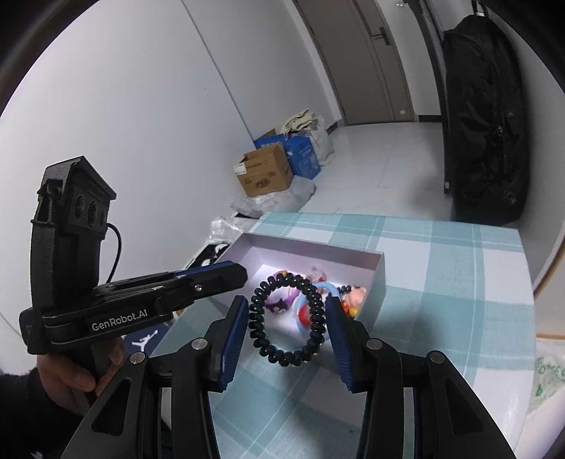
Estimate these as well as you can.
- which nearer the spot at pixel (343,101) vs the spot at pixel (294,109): spot at pixel (294,109)
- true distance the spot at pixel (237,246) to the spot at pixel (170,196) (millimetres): 882
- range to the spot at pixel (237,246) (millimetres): 275
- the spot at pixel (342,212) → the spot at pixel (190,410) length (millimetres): 1079
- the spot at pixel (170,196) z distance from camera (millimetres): 945
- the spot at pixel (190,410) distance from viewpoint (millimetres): 44
